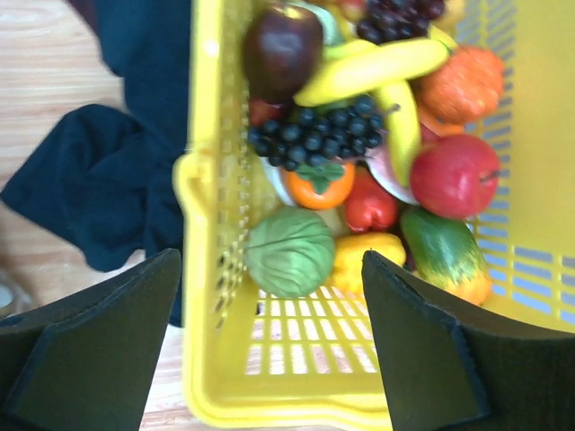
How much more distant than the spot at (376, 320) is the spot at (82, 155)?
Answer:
around 24.9 cm
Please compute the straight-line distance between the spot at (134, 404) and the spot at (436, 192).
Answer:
around 28.9 cm
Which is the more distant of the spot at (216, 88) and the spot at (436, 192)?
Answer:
the spot at (436, 192)
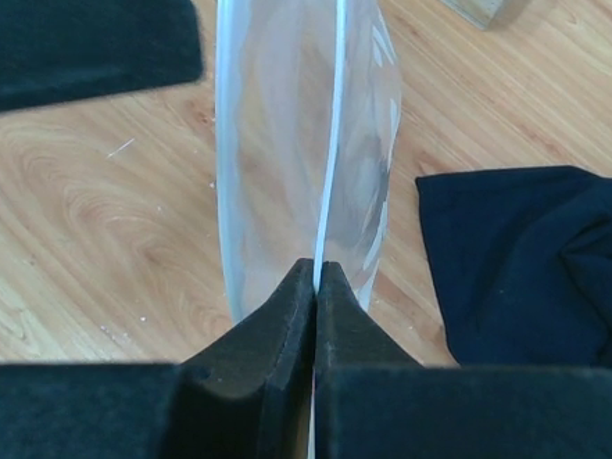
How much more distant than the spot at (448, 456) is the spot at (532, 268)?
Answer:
around 32.4 cm
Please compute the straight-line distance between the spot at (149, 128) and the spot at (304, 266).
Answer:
around 29.8 cm
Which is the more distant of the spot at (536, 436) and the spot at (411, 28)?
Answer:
the spot at (411, 28)
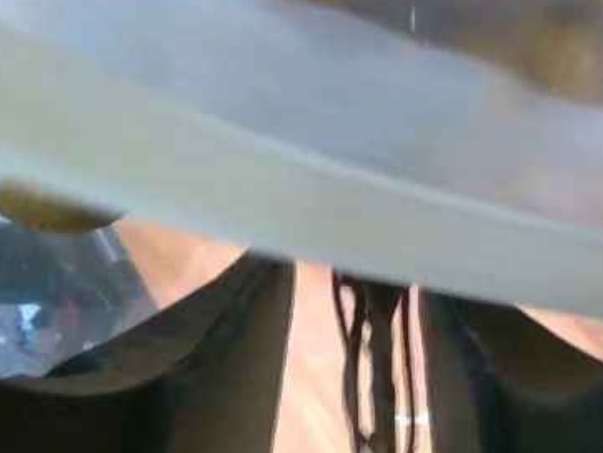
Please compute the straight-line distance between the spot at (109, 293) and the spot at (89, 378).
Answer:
around 45.6 cm
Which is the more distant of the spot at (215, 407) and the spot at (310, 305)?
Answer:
the spot at (310, 305)
